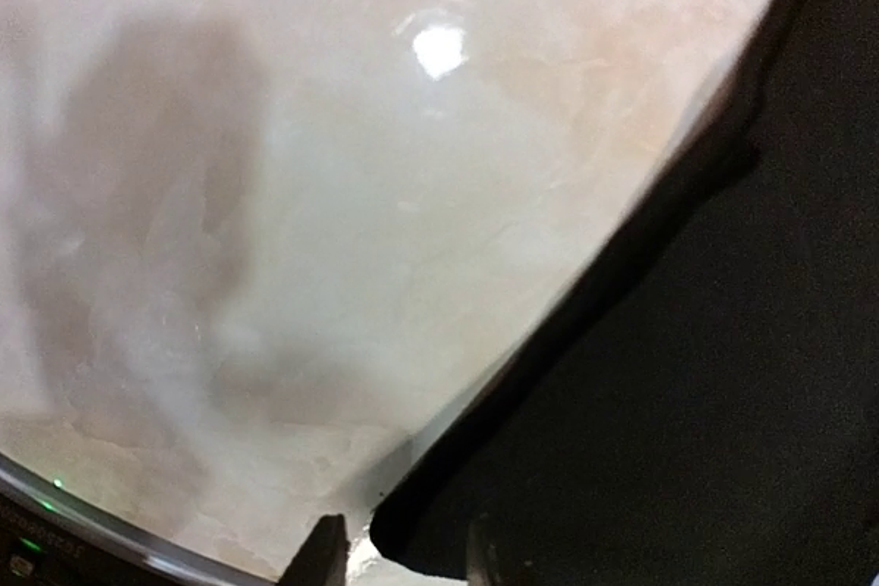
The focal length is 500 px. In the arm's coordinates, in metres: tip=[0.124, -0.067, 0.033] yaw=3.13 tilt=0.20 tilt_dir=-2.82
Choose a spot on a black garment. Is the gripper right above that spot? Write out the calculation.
Black garment: at (671, 450)
Going straight down, the gripper lands at: (383, 445)
Offset right in the picture: about 0.093 m
Offset up in the picture: about -0.020 m
Picture right, in the arm's axes = (cos(yaw), sin(yaw)) = (cos(3.13), sin(3.13)) = (-1.000, 0.012)
Picture up, in the arm's axes = (-sin(yaw), cos(yaw)) = (-0.012, -1.000)
Move = offset right * picture right + offset up * picture up = 0.093 * (-1.000, 0.012) + (-0.020) * (-0.012, -1.000) = (-0.093, 0.021) m
New position = tip + move = (0.124, -0.067) + (-0.093, 0.021) = (0.031, -0.046) m
Distance to move = sqrt((-0.093)^2 + 0.021^2) = 0.095 m
Lined up (within 0.02 m)? 0.095 >= 0.02, so no
